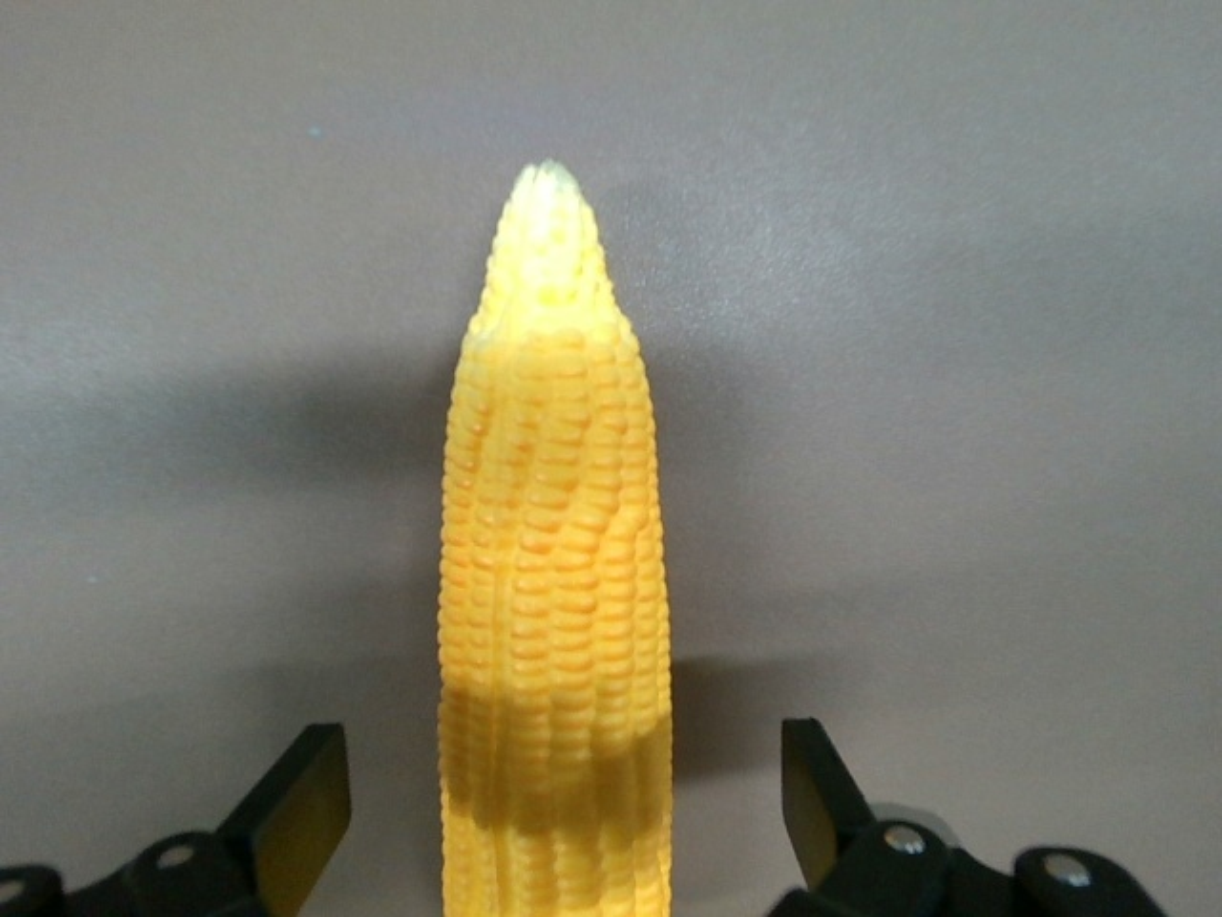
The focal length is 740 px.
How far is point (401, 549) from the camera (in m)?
0.171
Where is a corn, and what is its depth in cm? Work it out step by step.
Position in the image: (554, 621)
Opposite edges: (443, 539), (661, 539)
Span in the image = 661 - 443 = 218 px
Physical span ~ 4.3 cm
Depth = focal length * physical span / span in the image = 740 * 4.3 / 218 = 14.6 cm
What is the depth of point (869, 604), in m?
0.178
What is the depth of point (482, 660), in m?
0.142
